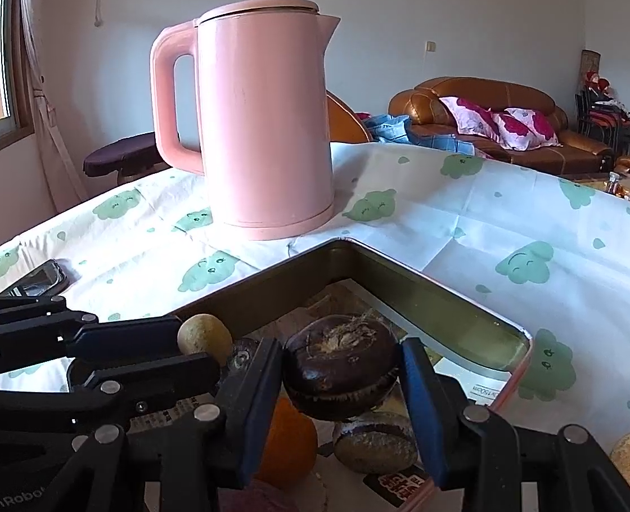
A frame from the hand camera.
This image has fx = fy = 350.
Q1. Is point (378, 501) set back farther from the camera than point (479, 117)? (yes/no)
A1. no

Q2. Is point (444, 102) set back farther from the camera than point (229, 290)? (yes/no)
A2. yes

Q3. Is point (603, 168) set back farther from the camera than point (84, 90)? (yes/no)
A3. yes

